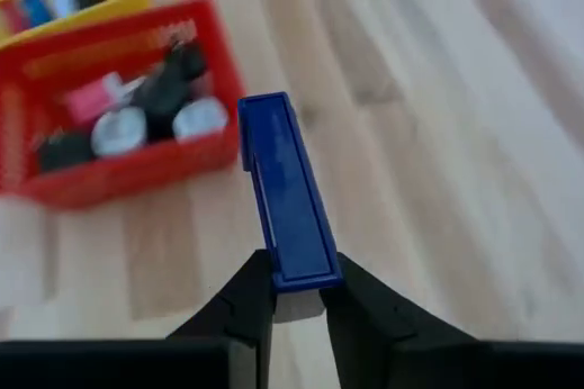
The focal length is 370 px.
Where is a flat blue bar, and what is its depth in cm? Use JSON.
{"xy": [285, 184], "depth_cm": 9.4}
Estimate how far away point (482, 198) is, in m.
0.235
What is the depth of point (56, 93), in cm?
27.0
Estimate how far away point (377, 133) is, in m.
0.261
